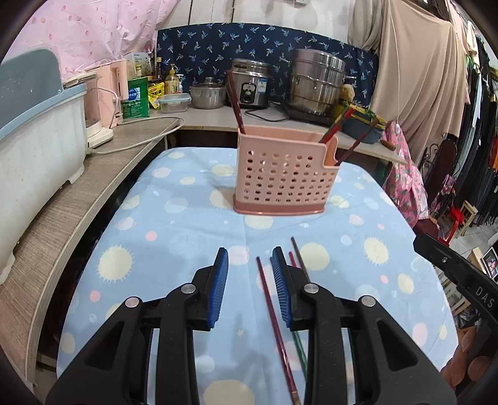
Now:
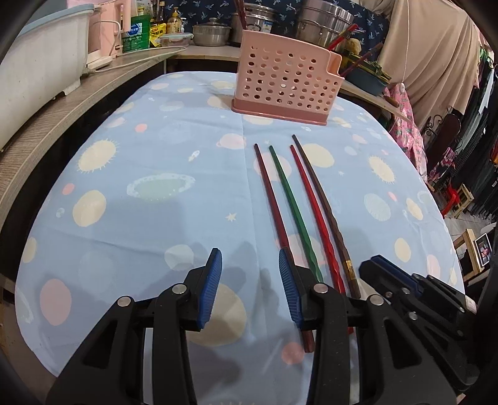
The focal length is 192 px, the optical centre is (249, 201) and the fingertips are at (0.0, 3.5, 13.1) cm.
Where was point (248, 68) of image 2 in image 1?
[247, 173]
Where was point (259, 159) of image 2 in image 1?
[261, 274]
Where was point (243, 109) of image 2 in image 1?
[245, 210]
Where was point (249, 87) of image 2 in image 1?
[248, 191]
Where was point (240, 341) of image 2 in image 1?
out of view
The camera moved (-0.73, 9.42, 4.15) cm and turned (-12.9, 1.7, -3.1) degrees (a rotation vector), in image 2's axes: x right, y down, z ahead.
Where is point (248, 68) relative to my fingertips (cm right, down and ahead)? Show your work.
In image 1: (247, 173)
Lens distortion: too large to triangulate
Estimated depth ≈ 24.4 cm
Right of the camera ≈ -0.2 cm
Down from the camera ≈ -20.7 cm
From the fingertips = (right, down, depth) - fingertips = (-0.2, -20.7, 24.4) - (0.0, 3.5, 13.1) = (-0.2, -24.2, 11.3) cm
Would the fingertips close on that exact spot? no
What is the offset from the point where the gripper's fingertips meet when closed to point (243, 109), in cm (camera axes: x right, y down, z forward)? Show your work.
In image 1: (245, 210)
Lens distortion: too large to triangulate
Estimated depth ≈ 30.2 cm
Right of the camera ≈ -1.0 cm
Down from the camera ≈ -15.8 cm
From the fingertips = (right, down, depth) - fingertips = (-1.0, -15.8, 30.2) - (0.0, 3.5, 13.1) = (-1.0, -19.3, 17.1) cm
Would the fingertips close on that exact spot? no
